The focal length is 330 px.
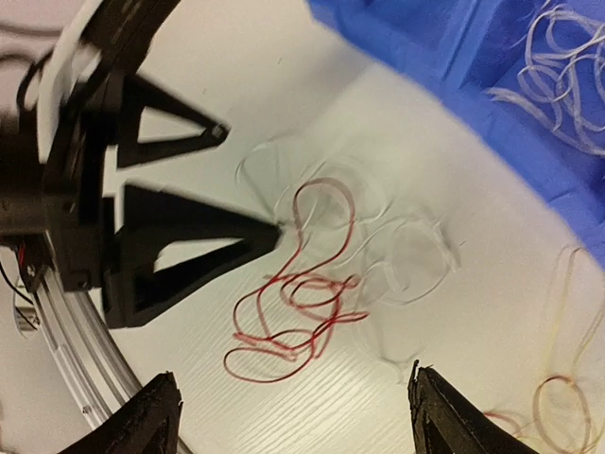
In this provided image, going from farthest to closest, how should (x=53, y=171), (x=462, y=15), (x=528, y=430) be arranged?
1. (x=528, y=430)
2. (x=462, y=15)
3. (x=53, y=171)

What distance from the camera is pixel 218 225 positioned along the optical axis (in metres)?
0.118

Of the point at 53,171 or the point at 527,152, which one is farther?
the point at 527,152

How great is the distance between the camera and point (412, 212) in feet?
0.763

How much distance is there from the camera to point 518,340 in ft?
0.621

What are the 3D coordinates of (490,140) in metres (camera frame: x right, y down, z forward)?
(0.137, -0.062, 0.197)

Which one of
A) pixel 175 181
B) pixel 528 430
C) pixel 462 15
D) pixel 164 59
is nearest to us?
pixel 462 15

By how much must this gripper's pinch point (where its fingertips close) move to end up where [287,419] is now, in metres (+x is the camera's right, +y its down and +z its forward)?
(-0.006, 0.100, 0.134)

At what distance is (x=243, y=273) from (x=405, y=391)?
15.7cm

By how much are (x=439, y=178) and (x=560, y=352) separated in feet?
0.552

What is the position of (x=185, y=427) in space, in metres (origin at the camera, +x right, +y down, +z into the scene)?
(-0.102, 0.184, 0.249)

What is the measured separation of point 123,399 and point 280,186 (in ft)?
0.855

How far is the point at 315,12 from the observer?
253 millimetres

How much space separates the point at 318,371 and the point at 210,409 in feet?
0.346

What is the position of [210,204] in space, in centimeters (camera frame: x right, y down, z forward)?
(-3.2, -0.9, 11.9)

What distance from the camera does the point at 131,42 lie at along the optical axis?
0.305ft

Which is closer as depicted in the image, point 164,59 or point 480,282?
point 480,282

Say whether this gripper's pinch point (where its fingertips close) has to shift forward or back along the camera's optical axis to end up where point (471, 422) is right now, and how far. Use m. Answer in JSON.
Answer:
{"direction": "back", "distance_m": 0.033}

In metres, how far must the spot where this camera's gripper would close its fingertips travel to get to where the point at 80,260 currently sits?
0.094

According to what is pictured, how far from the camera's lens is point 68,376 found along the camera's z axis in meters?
0.286

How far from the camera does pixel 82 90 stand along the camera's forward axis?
11.2 centimetres

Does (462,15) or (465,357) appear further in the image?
(465,357)

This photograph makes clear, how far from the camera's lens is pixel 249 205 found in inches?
10.79

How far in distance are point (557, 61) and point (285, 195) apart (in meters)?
0.289

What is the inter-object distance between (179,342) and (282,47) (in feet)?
1.001

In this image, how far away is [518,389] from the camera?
181 millimetres

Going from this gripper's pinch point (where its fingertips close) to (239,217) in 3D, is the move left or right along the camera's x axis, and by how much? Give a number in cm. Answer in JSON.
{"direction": "left", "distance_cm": 2.2}
